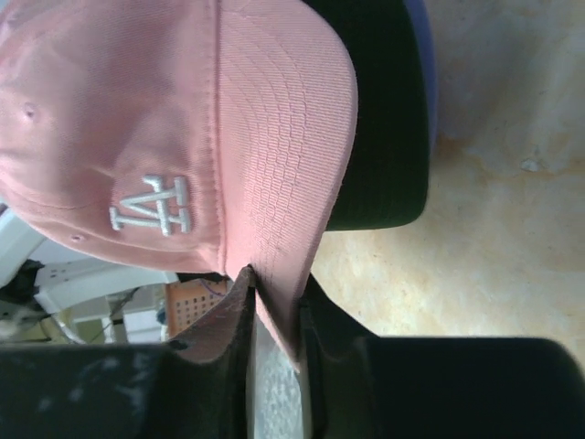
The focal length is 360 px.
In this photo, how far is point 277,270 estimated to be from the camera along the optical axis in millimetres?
129

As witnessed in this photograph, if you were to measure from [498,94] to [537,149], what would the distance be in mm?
34

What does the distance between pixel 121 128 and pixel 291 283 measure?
3.89 inches

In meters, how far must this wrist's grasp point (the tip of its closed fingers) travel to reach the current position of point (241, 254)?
0.020

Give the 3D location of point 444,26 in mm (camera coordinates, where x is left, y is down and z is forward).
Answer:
(-84, -108, 196)

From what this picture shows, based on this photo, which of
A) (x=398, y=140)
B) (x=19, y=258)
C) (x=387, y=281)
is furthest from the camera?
(x=19, y=258)

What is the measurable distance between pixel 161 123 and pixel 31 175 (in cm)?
6.1

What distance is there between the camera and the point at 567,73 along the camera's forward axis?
14.2cm

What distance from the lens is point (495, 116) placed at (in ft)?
0.569

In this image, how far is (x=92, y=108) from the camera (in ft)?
0.478

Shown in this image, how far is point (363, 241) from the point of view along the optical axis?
30.4cm

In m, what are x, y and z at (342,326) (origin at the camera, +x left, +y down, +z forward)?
(-0.012, 0.024, 0.084)

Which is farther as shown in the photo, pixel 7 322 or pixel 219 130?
pixel 7 322

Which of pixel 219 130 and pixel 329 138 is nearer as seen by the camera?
pixel 329 138

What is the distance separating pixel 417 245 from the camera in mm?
239

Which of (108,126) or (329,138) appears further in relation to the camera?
(108,126)

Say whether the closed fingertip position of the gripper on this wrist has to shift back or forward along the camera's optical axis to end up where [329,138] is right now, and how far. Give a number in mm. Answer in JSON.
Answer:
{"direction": "back", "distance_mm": 42}

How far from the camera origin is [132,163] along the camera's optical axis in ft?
0.512

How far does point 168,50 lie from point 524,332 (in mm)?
204

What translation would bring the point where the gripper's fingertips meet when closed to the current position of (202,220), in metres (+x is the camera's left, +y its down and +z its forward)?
(0.038, -0.021, 0.017)

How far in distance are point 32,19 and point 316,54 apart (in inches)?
4.50

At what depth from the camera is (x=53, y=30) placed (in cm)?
13.4

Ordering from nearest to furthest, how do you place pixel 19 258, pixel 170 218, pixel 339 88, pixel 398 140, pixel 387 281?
pixel 339 88 → pixel 398 140 → pixel 170 218 → pixel 387 281 → pixel 19 258

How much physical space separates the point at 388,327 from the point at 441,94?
0.579 ft

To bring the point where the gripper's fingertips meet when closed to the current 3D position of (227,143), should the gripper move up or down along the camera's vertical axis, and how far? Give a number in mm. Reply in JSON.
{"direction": "up", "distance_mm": 52}

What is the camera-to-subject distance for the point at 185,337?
0.248 feet

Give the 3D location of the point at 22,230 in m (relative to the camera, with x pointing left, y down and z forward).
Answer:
(0.334, 0.010, 0.437)
